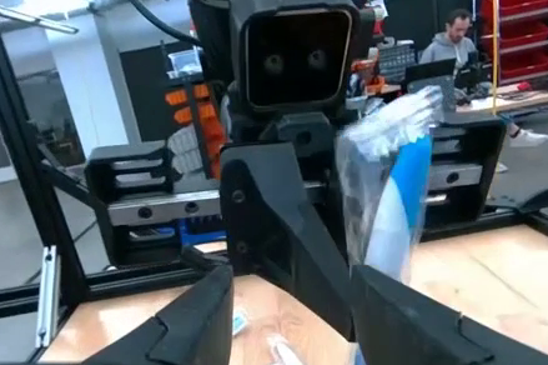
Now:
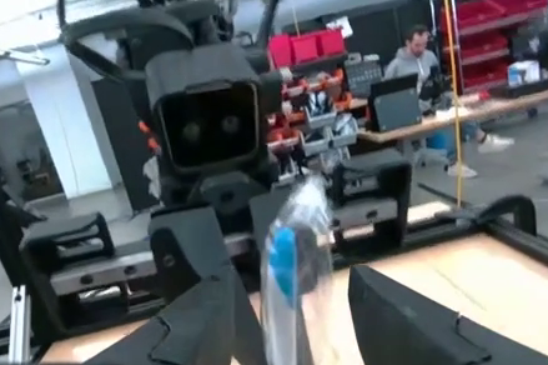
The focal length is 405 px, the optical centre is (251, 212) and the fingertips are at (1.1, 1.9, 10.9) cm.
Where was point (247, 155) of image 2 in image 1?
[327, 100]
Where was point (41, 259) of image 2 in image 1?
[101, 185]
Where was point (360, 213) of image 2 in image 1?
[440, 174]
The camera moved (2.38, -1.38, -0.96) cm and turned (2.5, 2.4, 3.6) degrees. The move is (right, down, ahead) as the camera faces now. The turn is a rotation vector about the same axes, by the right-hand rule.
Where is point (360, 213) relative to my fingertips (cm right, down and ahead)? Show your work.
Match in image 1: (440, 174)
Lens distortion: small
Corrected for the turn = (440, 174) rotated by (-2.5, -2.4, -3.6) degrees = (417, 181)
Disparity in x = 417 - 360 = 57 px
Pixels from centre = 417 - 251 = 166 px
Depth = (focal length · move right - pixels from centre · move ahead) / disparity = (405 · 2.38 - 166 · (-0.96)) / 57 = (963.9 - (-159.36)) / 57 = 1123.26 / 57 = 19.7 cm
Right of the camera = (x - centre x) · depth / focal length = (360 - 251) · 19.7 / 405 = 5.3 cm
Down from the camera = (y - centre y) · depth / focal length = (213 - 212) · 19.7 / 405 = 0.0 cm
Offset = (right, down, depth) - fingertips = (5.3, 0.0, 19.7) - (1.1, 1.9, 10.9) = (4.2, -1.9, 8.8) cm
Between the fingers? no
